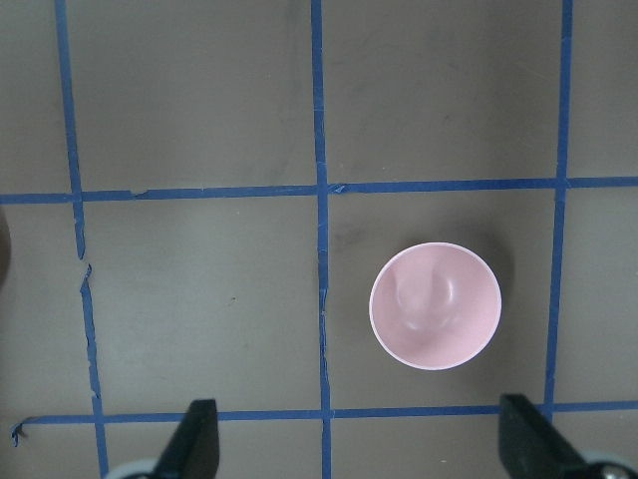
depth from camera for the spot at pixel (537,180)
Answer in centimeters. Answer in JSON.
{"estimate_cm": 45.4}

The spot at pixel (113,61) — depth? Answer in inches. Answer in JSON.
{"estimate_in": 17.2}

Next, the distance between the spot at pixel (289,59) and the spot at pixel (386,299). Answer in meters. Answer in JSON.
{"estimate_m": 0.249}

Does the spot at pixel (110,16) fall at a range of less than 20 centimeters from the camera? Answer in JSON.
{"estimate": false}

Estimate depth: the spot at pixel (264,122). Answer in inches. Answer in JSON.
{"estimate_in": 17.5}

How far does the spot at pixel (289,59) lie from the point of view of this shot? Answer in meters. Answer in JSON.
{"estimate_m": 0.437}

